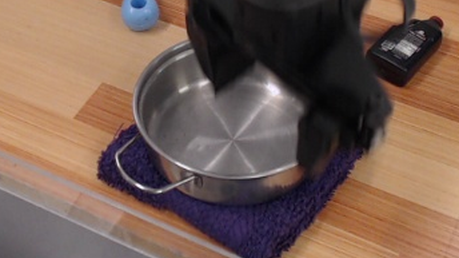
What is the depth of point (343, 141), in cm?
30.3
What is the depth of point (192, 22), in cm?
32.5
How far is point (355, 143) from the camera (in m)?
0.30
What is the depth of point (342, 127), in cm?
29.4
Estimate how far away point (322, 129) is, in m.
0.30
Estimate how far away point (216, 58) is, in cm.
34.1
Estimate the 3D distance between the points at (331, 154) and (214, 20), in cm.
7.1
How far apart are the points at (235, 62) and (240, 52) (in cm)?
0.5
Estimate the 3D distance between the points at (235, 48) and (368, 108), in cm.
8.2
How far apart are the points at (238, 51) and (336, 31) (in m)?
0.06
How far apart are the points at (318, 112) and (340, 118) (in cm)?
1.0
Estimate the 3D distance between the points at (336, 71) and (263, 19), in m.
0.04
